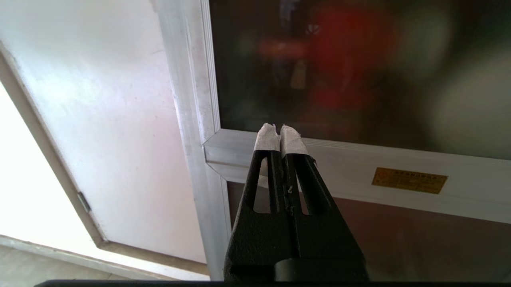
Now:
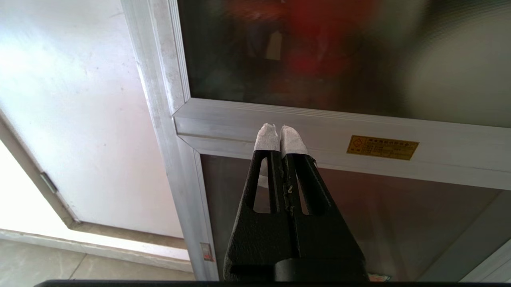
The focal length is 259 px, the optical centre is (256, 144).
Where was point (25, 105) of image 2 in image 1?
[71, 130]
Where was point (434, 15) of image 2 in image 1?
[456, 54]
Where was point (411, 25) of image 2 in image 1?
[434, 63]
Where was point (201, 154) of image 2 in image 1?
[227, 182]
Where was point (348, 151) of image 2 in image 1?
[373, 183]
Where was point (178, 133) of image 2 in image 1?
[207, 161]
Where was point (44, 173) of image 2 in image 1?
[81, 192]
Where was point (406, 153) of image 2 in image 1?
[434, 186]
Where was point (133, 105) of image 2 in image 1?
[165, 131]
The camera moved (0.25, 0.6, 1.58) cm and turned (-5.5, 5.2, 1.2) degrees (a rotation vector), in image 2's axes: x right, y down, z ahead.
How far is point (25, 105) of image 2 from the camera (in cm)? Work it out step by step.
Match in image 1: (71, 130)
Lens distortion: small
Corrected for the turn = (71, 130) rotated by (5.5, -5.2, -1.2) degrees = (30, 107)
Shift in x = 30 - 25 = 5 px, too small to triangulate
Depth by eye ≈ 71.6 cm
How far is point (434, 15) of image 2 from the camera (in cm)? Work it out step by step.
Match in image 1: (456, 54)
Lens distortion: small
Corrected for the turn = (456, 54) rotated by (5.5, -5.2, -1.2) degrees = (425, 28)
Shift in y = 28 - 15 = 13 px
Pixels from centre = 28 - 144 = -116 px
Depth = (focal length × move down - pixels from centre × move ahead) / shift = (259 × 0.6 - (-116) × 1.58) / 13 = (155.4 - (-183.28)) / 13 = 338.68 / 13 = 26.1 cm
